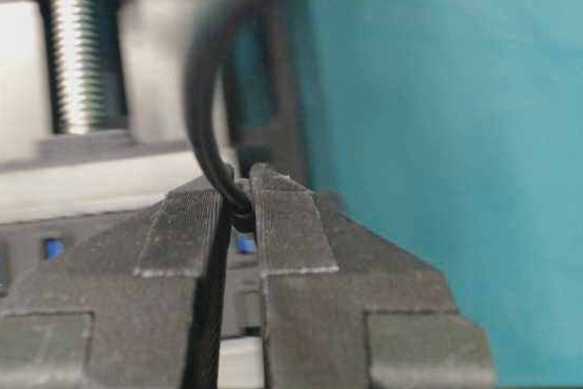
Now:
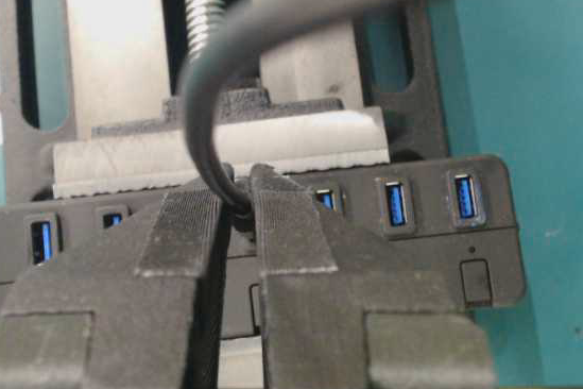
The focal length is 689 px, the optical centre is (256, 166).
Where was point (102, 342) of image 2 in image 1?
on the gripper
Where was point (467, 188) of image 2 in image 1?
hidden
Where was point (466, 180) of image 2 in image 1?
hidden
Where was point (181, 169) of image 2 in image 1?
[50, 203]
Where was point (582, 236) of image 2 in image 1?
[430, 254]
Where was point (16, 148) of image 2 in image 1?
out of view
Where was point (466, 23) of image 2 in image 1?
[329, 63]
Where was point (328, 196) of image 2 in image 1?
hidden
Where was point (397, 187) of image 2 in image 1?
hidden
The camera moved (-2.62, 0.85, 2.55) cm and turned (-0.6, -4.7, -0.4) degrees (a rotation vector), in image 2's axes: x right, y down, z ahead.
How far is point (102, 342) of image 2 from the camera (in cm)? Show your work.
Same point in image 1: it moves with the camera, so can't triangulate
Depth ≈ 8.5 cm
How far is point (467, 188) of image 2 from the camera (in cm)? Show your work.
Same point in image 1: hidden, so can't triangulate
Depth ≈ 20.5 cm
